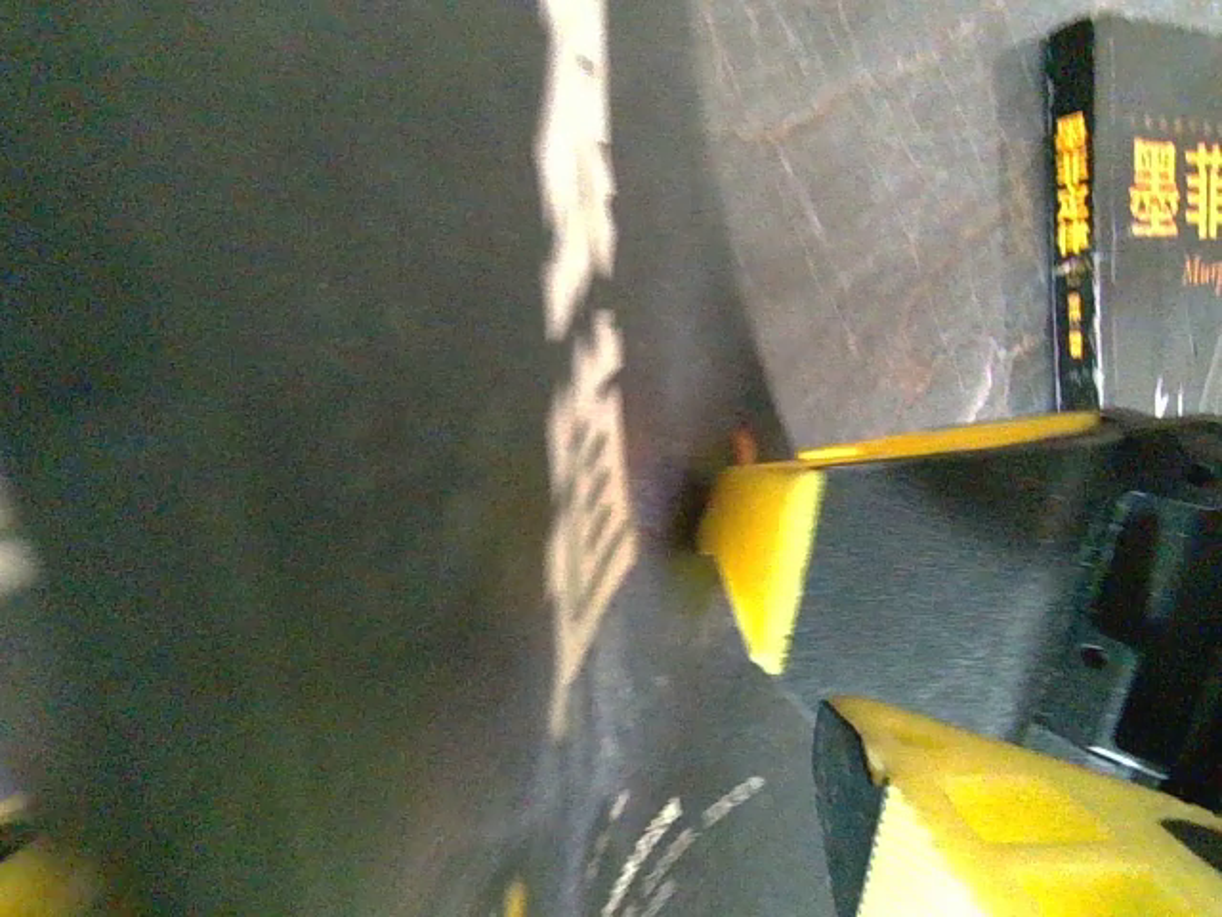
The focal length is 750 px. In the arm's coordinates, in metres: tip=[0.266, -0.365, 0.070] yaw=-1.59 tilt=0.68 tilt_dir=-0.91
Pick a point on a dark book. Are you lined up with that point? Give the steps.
Dark book: at (1135, 86)
Going straight down, the gripper lands at: (459, 639)
Gap right in the image: about 0.195 m
Gap up in the image: about 0.133 m
Image right, in the arm's axes = (cos(yaw), sin(yaw)) = (cos(-1.59), sin(-1.59)) = (-0.019, -1.000)
Image up, in the arm's axes = (-sin(yaw), cos(yaw)) = (1.000, -0.019)
Move = gap right * image right + gap up * image up = 0.195 * (-0.019, -1.000) + 0.133 * (1.000, -0.019) = (0.129, -0.198) m
Goal = tip + move = (0.266, -0.365) + (0.129, -0.198) = (0.395, -0.563) m
Distance to move = sqrt(0.129^2 + (-0.198)^2) = 0.236 m
Lined up (within 0.02 m)? 0.236 >= 0.02, so no
